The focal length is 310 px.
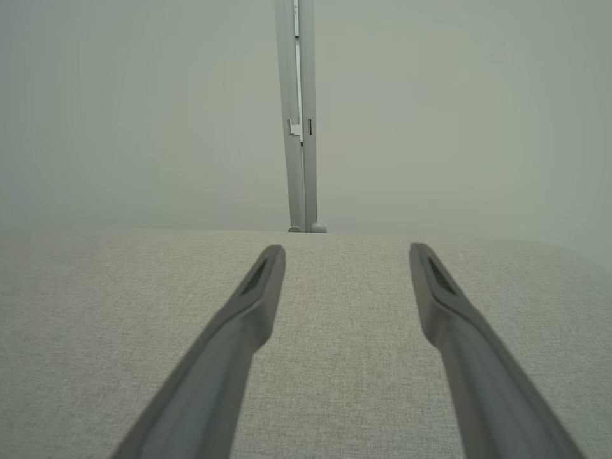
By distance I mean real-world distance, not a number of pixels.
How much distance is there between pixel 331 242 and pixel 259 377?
0.244 m

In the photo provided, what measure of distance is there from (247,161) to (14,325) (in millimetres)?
536

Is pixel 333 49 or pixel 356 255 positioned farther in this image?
pixel 333 49

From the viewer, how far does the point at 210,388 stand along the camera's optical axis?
6.4cm

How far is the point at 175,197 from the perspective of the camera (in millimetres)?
839

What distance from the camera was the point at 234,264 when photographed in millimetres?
405

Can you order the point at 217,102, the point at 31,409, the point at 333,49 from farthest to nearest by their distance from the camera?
the point at 217,102 > the point at 333,49 > the point at 31,409

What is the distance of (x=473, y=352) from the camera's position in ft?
0.218

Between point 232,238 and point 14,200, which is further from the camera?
point 14,200

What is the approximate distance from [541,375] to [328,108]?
0.622 m

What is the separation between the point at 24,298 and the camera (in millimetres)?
364

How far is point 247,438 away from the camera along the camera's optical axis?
213 mm

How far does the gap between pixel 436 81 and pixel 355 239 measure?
0.416m

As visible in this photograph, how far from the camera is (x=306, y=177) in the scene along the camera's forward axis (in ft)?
2.543

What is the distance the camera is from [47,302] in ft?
1.161

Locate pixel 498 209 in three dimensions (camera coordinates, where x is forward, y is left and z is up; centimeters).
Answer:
(72.7, -47.3, 4.9)

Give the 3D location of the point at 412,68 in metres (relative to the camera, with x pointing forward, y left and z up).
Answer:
(0.636, -0.223, 0.338)

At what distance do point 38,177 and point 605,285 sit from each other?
1.215m

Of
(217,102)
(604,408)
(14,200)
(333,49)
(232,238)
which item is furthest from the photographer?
(14,200)

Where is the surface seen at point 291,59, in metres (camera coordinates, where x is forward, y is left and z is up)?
(0.666, 0.029, 0.359)

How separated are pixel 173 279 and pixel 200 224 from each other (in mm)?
502

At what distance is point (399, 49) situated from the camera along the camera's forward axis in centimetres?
62.6
